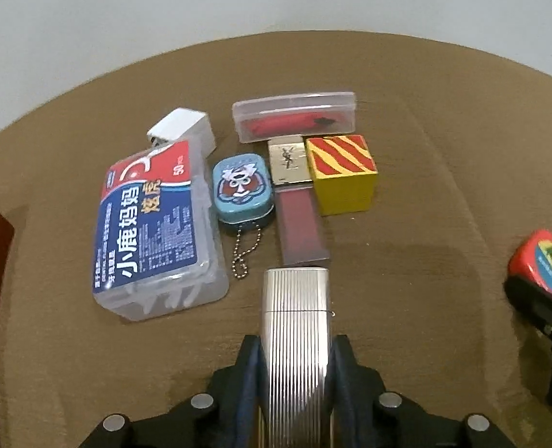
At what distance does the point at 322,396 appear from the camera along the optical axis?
93 mm

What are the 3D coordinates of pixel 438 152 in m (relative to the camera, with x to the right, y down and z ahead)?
(0.119, -0.057, 0.195)

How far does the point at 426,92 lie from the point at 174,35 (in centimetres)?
31.3

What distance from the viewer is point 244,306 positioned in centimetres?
14.0

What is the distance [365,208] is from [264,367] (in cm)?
10.6

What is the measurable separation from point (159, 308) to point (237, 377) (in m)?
0.069

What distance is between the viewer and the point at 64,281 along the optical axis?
0.153 metres

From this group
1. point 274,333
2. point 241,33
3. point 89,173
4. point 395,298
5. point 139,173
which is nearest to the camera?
point 274,333

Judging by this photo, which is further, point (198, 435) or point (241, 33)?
point (241, 33)

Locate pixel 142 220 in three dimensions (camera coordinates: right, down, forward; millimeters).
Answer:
(-67, -4, 141)

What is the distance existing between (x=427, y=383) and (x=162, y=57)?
1.368 feet

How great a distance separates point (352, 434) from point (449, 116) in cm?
26.1

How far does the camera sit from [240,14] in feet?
1.039

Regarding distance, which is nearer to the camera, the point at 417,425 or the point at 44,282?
the point at 417,425

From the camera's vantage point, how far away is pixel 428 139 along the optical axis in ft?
0.669

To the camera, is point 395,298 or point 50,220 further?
point 50,220

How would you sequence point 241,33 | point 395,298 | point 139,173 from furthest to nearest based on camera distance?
point 241,33 > point 139,173 > point 395,298

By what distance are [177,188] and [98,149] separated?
13.2 cm

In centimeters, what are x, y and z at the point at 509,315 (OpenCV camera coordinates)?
(13.0, 4.6, 12.3)

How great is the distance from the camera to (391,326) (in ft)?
0.418

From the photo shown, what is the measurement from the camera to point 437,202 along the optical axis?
16.9cm

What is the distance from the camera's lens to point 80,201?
18.9cm

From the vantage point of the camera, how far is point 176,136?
178mm
